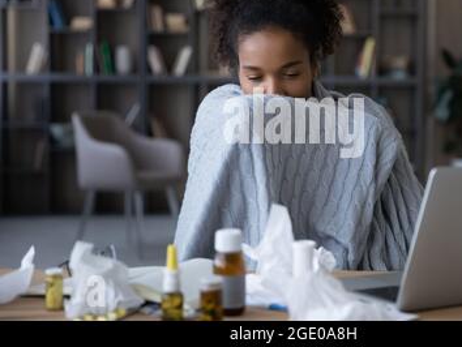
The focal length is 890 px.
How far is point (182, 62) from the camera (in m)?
6.906
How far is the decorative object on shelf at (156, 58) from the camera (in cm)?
687.1
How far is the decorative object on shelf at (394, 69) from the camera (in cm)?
705.5
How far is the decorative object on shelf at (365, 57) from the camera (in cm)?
700.8
